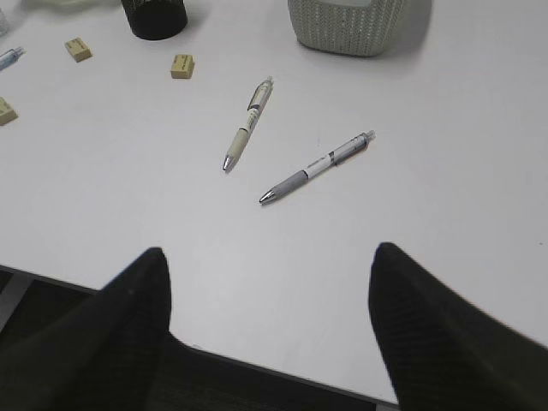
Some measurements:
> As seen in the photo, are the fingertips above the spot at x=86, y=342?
yes
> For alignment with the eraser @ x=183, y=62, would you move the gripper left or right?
left
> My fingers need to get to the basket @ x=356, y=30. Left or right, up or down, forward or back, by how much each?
right 4.1 inches / up 1.6 inches / forward 16.0 inches
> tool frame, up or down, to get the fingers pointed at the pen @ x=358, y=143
down
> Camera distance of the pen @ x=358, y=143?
approx. 16.7 inches
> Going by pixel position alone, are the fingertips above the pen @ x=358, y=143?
no
